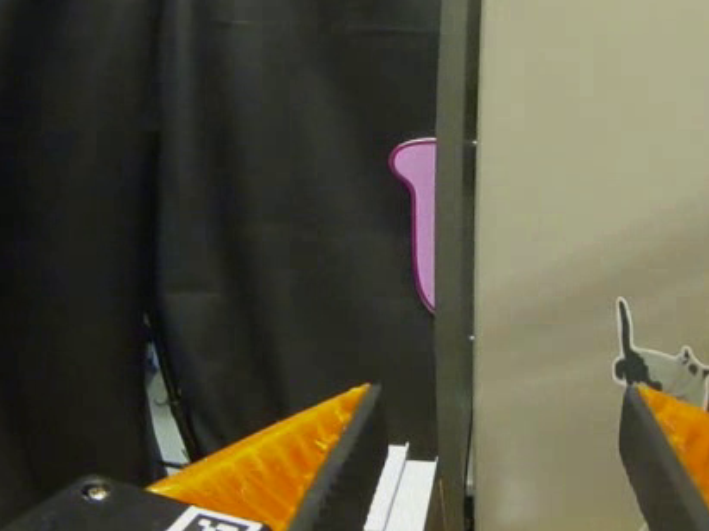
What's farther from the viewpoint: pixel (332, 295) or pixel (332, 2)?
pixel (332, 295)
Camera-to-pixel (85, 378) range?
56.2 cm
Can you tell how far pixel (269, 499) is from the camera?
10.2 cm
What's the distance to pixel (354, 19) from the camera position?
60.7 cm
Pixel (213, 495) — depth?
10.1 cm
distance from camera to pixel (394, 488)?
49.5 cm
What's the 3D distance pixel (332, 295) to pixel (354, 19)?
39.9 cm
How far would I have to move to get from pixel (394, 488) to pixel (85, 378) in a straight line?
35.0 cm
